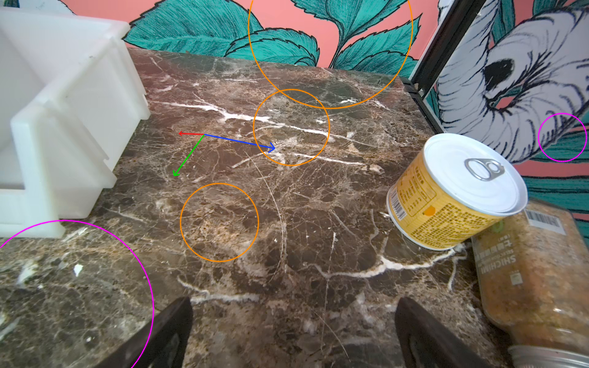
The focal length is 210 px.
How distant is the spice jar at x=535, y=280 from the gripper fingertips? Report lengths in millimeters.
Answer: Approximately 160 millimeters
